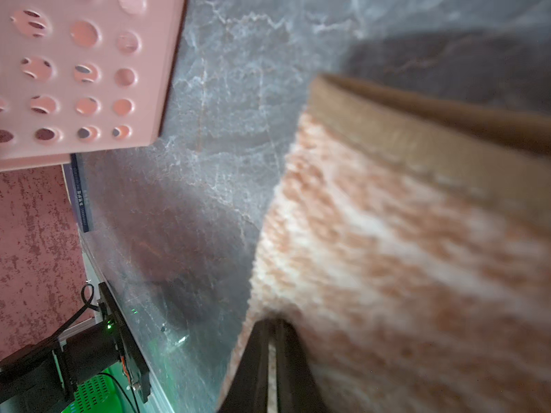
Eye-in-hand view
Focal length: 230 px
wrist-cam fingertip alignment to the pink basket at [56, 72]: Left 3.6 inches / up 3.6 inches.
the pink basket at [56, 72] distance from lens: 3.8 inches.
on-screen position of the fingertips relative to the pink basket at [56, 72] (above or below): Below.
